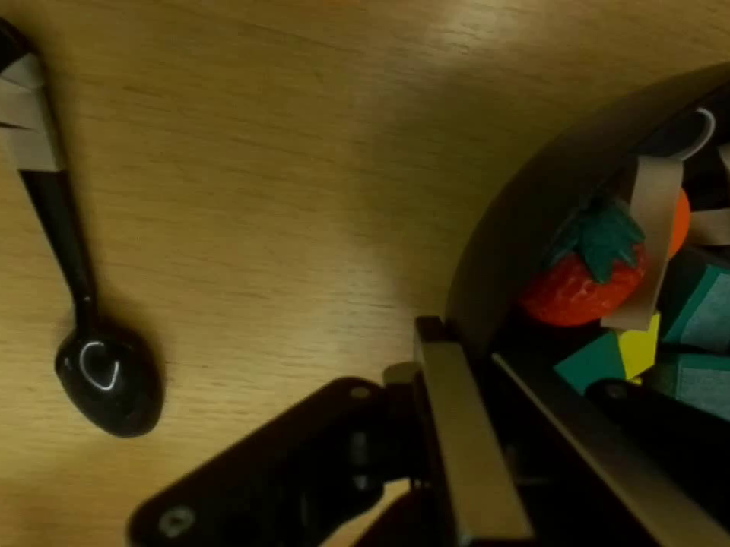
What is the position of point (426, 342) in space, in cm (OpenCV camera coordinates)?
(1.5, 1.7, 13.5)

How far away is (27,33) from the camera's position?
0.16 m

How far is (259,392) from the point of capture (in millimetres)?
229

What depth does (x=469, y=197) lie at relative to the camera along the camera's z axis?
0.20m

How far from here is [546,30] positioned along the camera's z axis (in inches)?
7.19

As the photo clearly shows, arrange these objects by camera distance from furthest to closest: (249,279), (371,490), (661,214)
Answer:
(249,279) > (661,214) > (371,490)

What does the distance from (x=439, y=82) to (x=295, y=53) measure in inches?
1.89

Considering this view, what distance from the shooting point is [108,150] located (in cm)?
18.0

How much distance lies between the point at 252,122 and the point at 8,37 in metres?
0.07

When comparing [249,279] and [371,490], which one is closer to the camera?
[371,490]

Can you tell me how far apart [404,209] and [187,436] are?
13.3 cm

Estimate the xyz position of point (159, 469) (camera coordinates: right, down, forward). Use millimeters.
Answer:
(-89, 85, 240)

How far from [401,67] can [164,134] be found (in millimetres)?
80

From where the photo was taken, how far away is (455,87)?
0.19 metres

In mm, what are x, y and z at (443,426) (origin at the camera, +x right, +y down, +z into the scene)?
(13, 26, 95)

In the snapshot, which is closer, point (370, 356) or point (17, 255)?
point (17, 255)

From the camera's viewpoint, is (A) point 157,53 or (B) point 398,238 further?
(B) point 398,238

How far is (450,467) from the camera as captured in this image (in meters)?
0.08

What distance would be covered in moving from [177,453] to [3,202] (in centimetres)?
12.2

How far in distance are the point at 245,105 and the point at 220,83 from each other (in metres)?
0.01

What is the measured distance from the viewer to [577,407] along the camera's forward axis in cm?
10.1

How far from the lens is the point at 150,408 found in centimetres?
21.9

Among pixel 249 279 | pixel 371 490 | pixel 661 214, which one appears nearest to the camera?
pixel 371 490
